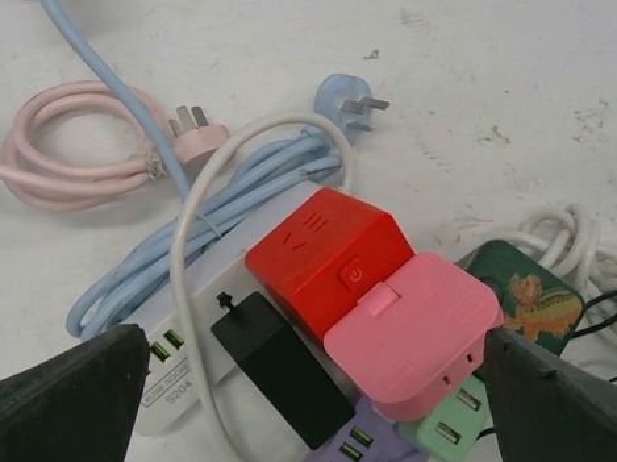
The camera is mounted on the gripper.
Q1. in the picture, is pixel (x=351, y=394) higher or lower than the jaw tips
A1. lower

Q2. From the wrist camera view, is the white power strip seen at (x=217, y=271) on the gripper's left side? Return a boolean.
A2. true

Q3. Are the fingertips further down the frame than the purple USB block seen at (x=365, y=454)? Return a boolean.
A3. false

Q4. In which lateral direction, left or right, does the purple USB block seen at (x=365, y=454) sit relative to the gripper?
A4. right

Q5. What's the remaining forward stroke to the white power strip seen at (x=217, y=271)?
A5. approx. 0.099 m

